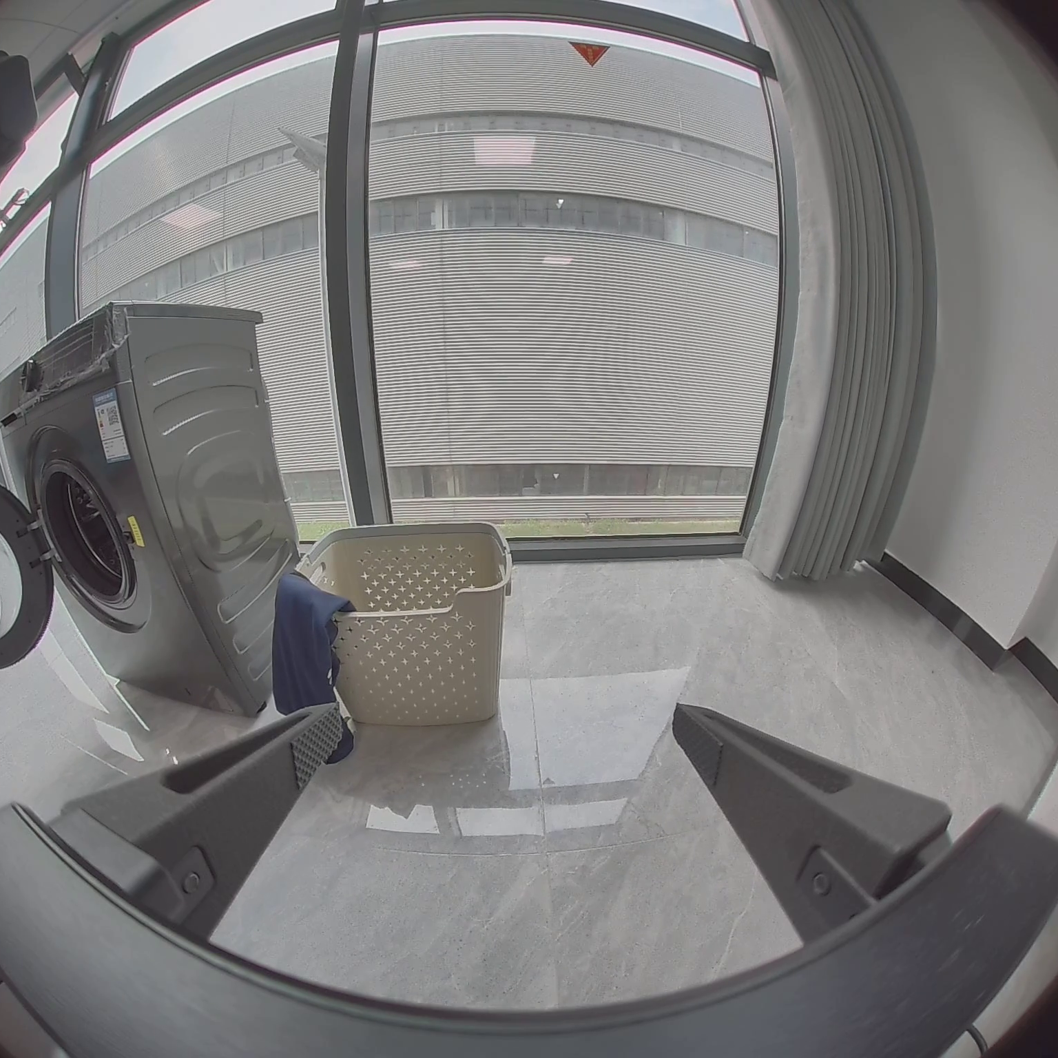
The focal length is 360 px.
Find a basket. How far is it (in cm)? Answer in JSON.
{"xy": [421, 637], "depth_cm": 55.5}
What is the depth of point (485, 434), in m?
1.175
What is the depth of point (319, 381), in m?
1.026
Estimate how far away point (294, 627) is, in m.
0.483
